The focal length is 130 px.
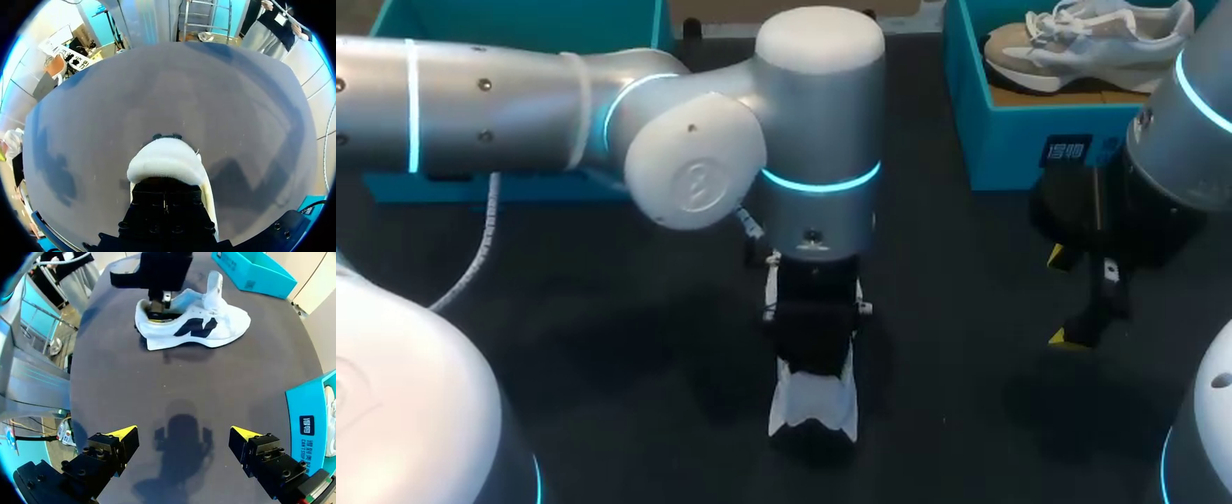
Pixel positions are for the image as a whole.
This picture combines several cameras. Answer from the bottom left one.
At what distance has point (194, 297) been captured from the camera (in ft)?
0.750

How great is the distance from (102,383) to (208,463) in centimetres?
33.4

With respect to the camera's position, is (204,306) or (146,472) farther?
(146,472)

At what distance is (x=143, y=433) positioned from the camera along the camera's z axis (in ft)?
0.891

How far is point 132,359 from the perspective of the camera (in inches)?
12.57

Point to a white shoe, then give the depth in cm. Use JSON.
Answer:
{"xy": [193, 327], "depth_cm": 24.3}

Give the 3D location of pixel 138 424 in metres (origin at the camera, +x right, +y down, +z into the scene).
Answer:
(-0.072, 0.107, 0.278)

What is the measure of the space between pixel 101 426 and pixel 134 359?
0.195 m

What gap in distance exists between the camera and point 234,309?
262mm

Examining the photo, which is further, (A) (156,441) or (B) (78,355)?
(B) (78,355)

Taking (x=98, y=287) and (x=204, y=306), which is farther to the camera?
(x=98, y=287)

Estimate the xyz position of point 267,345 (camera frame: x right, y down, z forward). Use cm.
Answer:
(29.3, -10.3, 29.0)

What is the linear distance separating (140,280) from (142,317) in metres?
0.105

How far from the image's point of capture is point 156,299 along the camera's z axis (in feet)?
0.531

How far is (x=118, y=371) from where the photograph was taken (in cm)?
31.6

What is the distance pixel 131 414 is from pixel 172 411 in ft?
0.313

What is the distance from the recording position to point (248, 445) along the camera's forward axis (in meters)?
0.064

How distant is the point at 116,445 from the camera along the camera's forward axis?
7.5 centimetres
